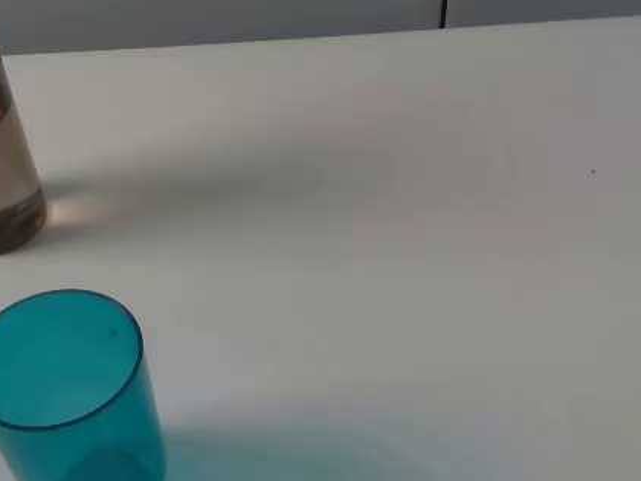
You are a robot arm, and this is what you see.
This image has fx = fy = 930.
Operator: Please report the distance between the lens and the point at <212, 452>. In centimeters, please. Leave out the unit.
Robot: 41.5
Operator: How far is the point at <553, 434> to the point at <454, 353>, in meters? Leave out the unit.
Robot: 0.061
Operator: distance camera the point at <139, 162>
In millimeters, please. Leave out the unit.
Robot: 568
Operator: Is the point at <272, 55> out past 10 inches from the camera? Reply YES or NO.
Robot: YES.
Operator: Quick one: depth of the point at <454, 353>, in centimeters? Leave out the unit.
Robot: 45.8
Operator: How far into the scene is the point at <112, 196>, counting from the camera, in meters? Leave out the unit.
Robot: 0.545
